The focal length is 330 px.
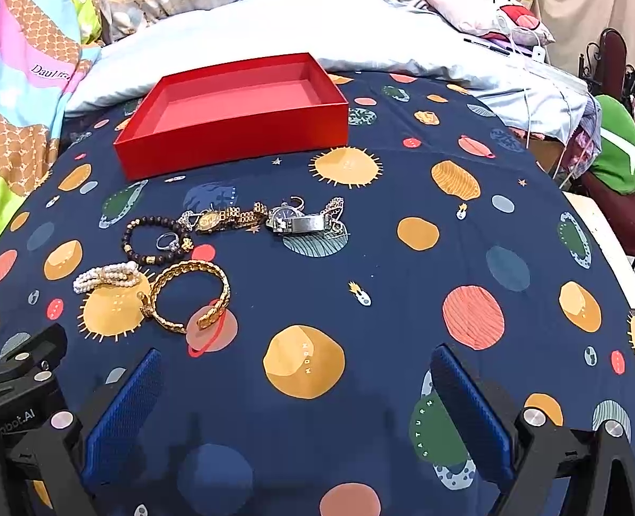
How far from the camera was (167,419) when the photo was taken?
0.160m

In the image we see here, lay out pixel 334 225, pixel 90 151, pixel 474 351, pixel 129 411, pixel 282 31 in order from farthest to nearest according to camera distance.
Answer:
pixel 282 31, pixel 90 151, pixel 334 225, pixel 474 351, pixel 129 411

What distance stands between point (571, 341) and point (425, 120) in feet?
1.033

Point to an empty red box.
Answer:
(238, 113)

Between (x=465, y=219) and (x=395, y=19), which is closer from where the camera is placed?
(x=465, y=219)

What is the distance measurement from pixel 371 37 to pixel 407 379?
0.715 metres

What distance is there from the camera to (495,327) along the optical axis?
7.69 inches

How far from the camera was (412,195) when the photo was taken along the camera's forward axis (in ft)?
0.927

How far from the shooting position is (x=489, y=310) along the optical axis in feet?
0.671

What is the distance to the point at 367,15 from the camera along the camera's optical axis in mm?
866

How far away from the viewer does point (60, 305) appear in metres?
0.209

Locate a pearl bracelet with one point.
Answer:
(108,275)

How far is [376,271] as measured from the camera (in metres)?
0.229

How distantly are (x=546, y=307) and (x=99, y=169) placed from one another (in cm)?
49.0

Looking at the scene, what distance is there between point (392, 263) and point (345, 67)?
417 millimetres

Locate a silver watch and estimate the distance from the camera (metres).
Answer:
(302, 221), 0.245 metres

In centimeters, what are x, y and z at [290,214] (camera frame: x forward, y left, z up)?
(26.0, 2.2, 3.5)

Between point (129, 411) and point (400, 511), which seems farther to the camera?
point (400, 511)

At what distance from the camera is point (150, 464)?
0.461ft

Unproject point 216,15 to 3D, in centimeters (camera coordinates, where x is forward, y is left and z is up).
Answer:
(87.8, 33.7, 84.1)

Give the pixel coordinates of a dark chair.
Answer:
(633, 219)

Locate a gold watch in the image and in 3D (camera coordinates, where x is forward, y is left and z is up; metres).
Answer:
[222, 218], at (0.257, 0.076, 0.032)

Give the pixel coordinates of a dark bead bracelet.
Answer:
(143,238)
